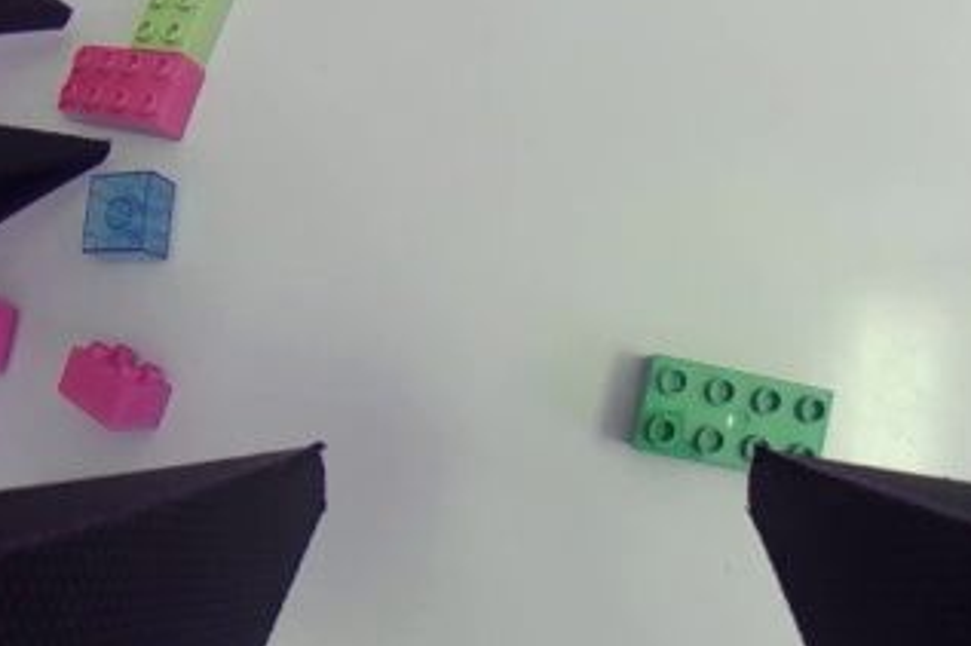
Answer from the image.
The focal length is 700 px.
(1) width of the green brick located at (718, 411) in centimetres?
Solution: around 2.9 cm
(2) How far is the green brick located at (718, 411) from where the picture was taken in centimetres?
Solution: around 21.5 cm
